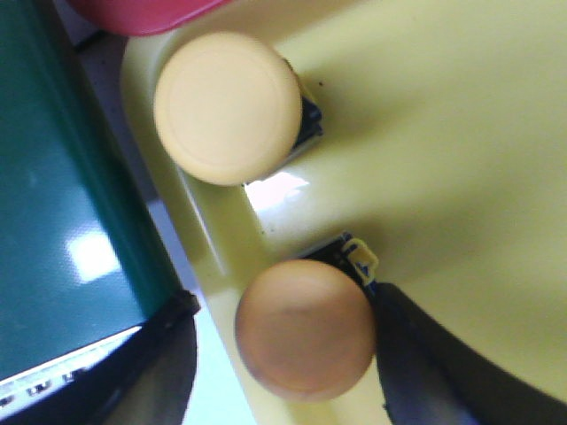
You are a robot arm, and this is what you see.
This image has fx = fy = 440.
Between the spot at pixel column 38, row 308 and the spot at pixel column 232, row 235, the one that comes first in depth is the spot at pixel column 38, row 308.
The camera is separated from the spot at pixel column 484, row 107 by eighteen centimetres.
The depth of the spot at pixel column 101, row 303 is thirteen centimetres.
